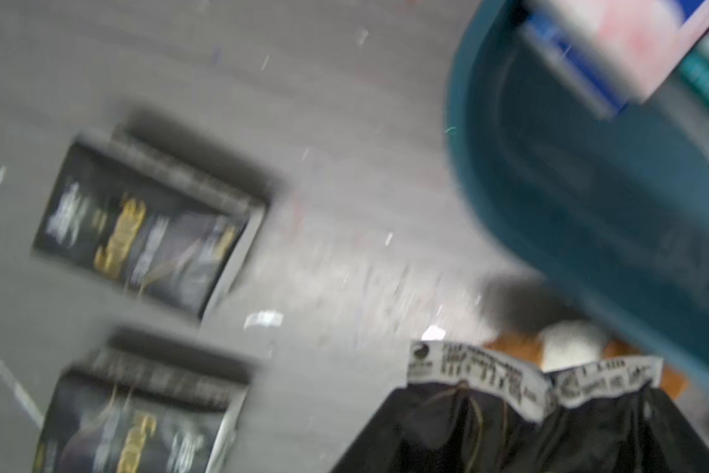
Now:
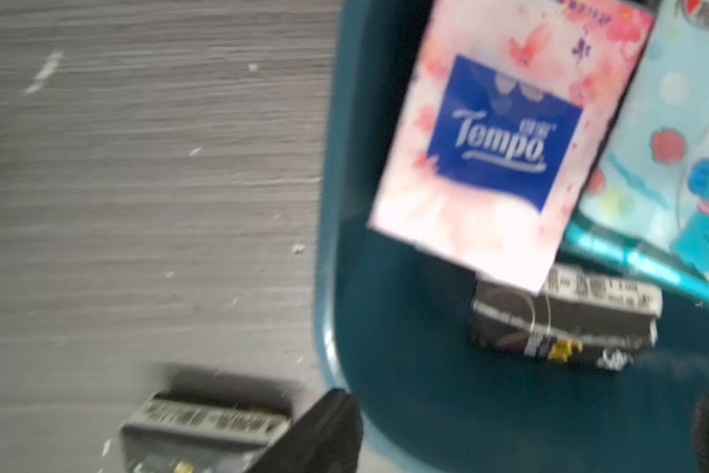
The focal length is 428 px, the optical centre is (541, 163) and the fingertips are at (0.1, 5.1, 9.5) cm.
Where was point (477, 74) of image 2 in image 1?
out of view
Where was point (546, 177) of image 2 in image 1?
[694, 1]
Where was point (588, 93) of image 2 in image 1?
out of view
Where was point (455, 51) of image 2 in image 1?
out of view
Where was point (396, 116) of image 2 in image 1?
out of view
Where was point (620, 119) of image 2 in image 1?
out of view
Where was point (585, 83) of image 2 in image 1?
out of view
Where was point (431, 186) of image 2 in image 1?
out of view
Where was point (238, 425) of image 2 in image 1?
[213, 190]
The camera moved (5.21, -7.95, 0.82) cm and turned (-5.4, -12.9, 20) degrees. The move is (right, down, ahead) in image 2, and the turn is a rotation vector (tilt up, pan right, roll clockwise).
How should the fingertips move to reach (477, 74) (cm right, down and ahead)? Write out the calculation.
Match in image 1: out of view, so can't triangulate
Estimated depth ≈ 9.9 cm
Right of the camera ≈ -1.5 cm
Down from the camera ≈ -1.9 cm
Offset = (right, down, depth) − fingertips = (-1.5, -1.9, 9.9) − (0.1, 5.1, 9.5) = (-1.6, -7.0, 0.4) cm
If I closed now, would that point be between the fingertips? no
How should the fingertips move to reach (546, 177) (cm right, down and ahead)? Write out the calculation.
Match in image 1: (694, 1)
Lens distortion: small
With the camera's turn undone = (694, 1) rotated by (5.4, 12.9, -20) degrees = (737, -134)
Shift in y = -134 − 177 = -311 px
Pixels from centre = -134 − 163 = -297 px
Depth = (focal length × move down − pixels from centre × move ahead) / shift = (428 × (-7.95) − (-297) × 0.82) / (-311) = (-3402.6 − (-243.54)) / (-311) = -3159.06 / (-311) = 10.2 cm
Right of the camera = (x − centre x) × depth / focal length = (546 − 541) × 10.2 / 428 = 0.1 cm
Down from the camera = (y − centre y) × depth / focal length = (177 − 163) × 10.2 / 428 = 0.3 cm
Offset = (right, down, depth) − fingertips = (0.1, 0.3, 10.2) − (0.1, 5.1, 9.5) = (0.0, -4.8, 0.7) cm
If I closed now, would that point be between the fingertips? no
